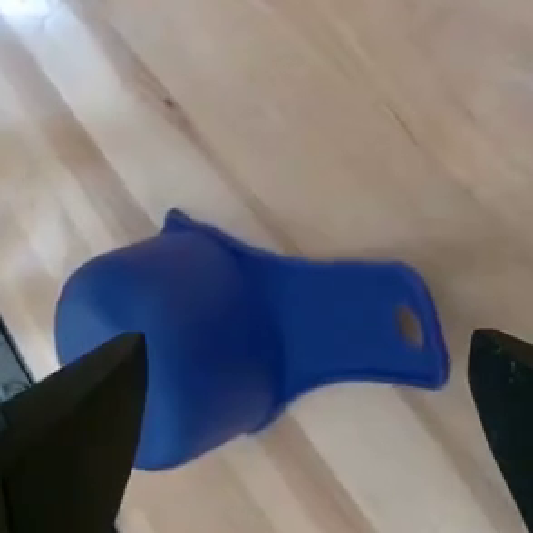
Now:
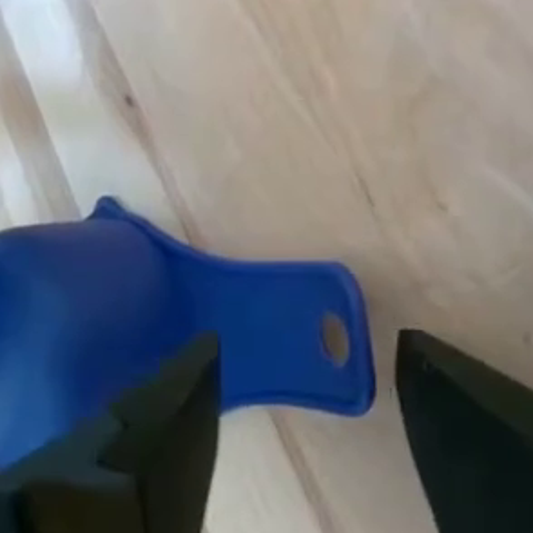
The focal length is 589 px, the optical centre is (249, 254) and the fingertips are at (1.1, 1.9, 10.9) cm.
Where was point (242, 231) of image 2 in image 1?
[302, 193]
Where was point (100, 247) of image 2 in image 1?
[177, 261]
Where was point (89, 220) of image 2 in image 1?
[163, 234]
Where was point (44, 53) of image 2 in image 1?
[81, 83]
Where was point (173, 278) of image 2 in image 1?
[249, 282]
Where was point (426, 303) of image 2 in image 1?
[479, 204]
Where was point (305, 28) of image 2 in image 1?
out of view
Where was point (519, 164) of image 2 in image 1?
[532, 58]
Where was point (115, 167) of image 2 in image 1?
[172, 170]
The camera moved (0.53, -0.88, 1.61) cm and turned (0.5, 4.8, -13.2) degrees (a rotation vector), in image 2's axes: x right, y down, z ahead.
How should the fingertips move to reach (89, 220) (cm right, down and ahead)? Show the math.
Same point in image 1: (163, 234)
Lens distortion: small
Corrected for the turn = (163, 234) rotated by (-0.5, -4.8, 13.2) degrees = (119, 214)
Parallax in x = 119 - 89 = 30 px
Pixels from centre = 119 - 249 = -130 px
Depth = (focal length * move right - pixels from centre * move ahead) / parallax = (589 * 0.53 - (-130) * 1.61) / 30 = (312.17 - (-209.3)) / 30 = 521.47 / 30 = 17.4 cm
Right of the camera = (x - centre x) * depth / focal length = (89 - 249) * 17.4 / 589 = -4.7 cm
Down from the camera = (y - centre y) * depth / focal length = (220 - 254) * 17.4 / 589 = -1.0 cm
Offset = (right, down, depth) - fingertips = (-4.7, -1.0, 17.4) - (1.1, 1.9, 10.9) = (-5.8, -2.9, 6.5) cm
Between the fingers? no
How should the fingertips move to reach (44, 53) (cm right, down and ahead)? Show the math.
Same point in image 1: (81, 83)
Lens distortion: small
Corrected for the turn = (81, 83) rotated by (-0.5, -4.8, 13.2) degrees = (72, 44)
Parallax in x = 72 - 44 = 28 px
Pixels from centre = 72 - 249 = -177 px
Depth = (focal length * move right - pixels from centre * move ahead) / parallax = (589 * 0.53 - (-177) * 1.61) / 28 = (312.17 - (-284.97)) / 28 = 597.14 / 28 = 21.3 cm
Right of the camera = (x - centre x) * depth / focal length = (44 - 249) * 21.3 / 589 = -7.4 cm
Down from the camera = (y - centre y) * depth / focal length = (53 - 254) * 21.3 / 589 = -7.3 cm
Offset = (right, down, depth) - fingertips = (-7.4, -7.3, 21.3) - (1.1, 1.9, 10.9) = (-8.5, -9.2, 10.4) cm
Between the fingers? no
